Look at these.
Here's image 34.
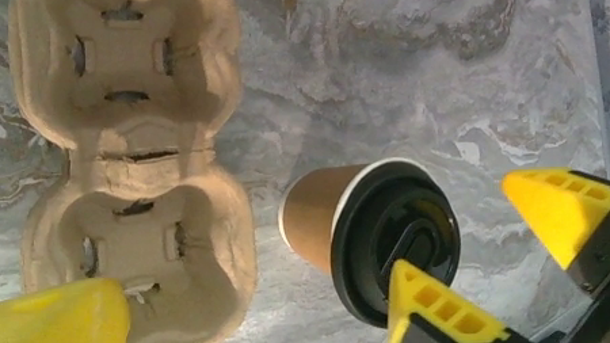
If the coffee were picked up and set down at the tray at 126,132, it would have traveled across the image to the left.
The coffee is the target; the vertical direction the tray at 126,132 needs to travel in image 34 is down.
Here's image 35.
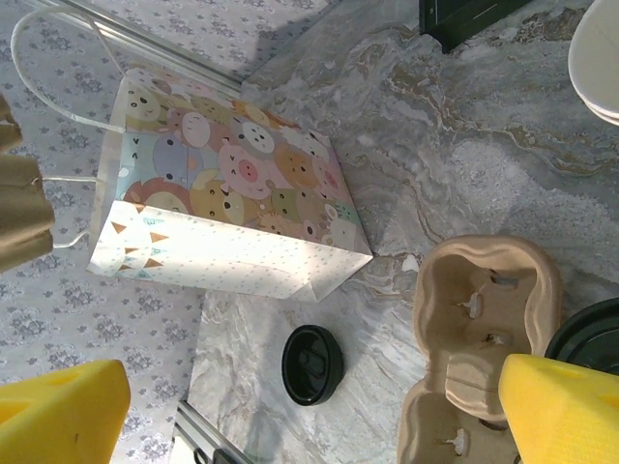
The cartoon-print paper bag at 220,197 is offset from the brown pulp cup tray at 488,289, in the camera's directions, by 9 inches to the left, 3 inches up and 1 inch forward.
